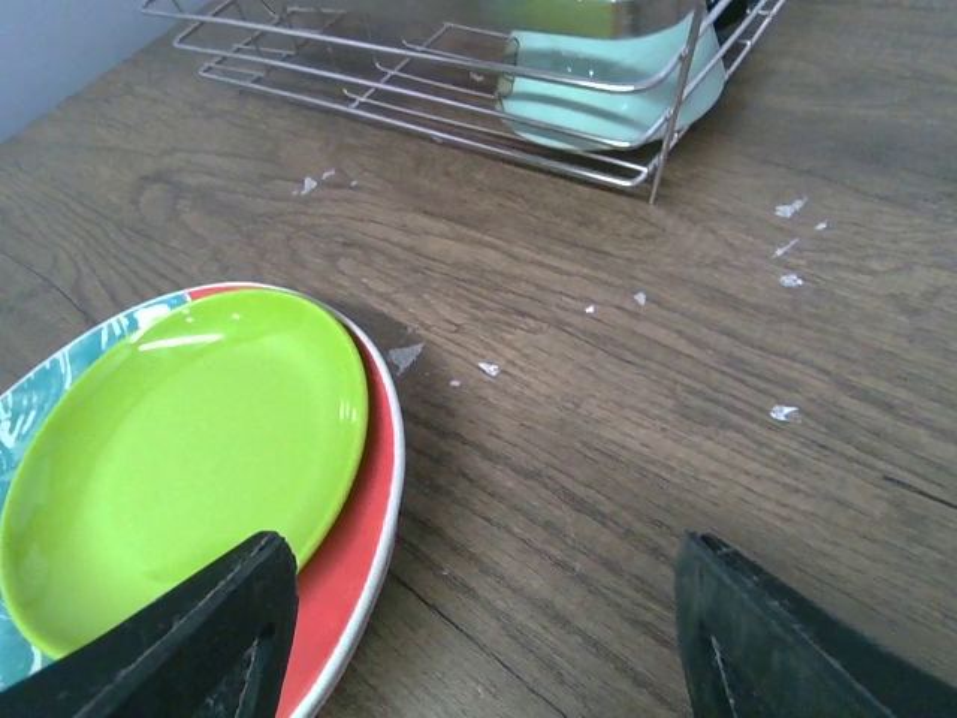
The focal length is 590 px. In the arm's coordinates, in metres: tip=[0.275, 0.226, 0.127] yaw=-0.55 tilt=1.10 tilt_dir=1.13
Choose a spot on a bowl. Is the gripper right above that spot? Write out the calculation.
Bowl: pixel (609, 120)
Where the gripper would land: (560, 681)
Offset right in the image ≈ 0.046 m
Offset up in the image ≈ 0.223 m
Image right, in the arm's axes = (cos(yaw), sin(yaw)) = (cos(-0.55), sin(-0.55)) = (0.853, -0.523)
Image up, in the arm's axes = (-sin(yaw), cos(yaw)) = (0.523, 0.853)
Move = offset right × image right + offset up × image up = 0.046 × (0.853, -0.523) + 0.223 × (0.523, 0.853) = (0.156, 0.166) m
Goal = tip + move = (0.275, 0.226) + (0.156, 0.166) = (0.431, 0.392) m
Distance to move = √(0.156² + 0.166²) = 0.228 m
Lined up (within 0.02 m)? 0.228 ≥ 0.02, so no
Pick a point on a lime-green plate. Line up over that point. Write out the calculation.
Lime-green plate: pixel (214, 430)
Where the gripper would land: (560, 681)
Offset right in the image ≈ -0.132 m
Offset up in the image ≈ 0.091 m
Image right, in the arm's axes = (cos(yaw), sin(yaw)) = (cos(-0.55), sin(-0.55)) = (0.853, -0.523)
Image up, in the arm's axes = (-sin(yaw), cos(yaw)) = (0.523, 0.853)
Move = offset right × image right + offset up × image up = -0.132 × (0.853, -0.523) + 0.091 × (0.523, 0.853) = (-0.065, 0.147) m
Goal = tip + move = (0.275, 0.226) + (-0.065, 0.147) = (0.210, 0.373) m
Distance to move = √((-0.065)² + 0.147²) = 0.161 m
Lined up already (within 0.02 m)? 0.161 ≥ 0.02, so no
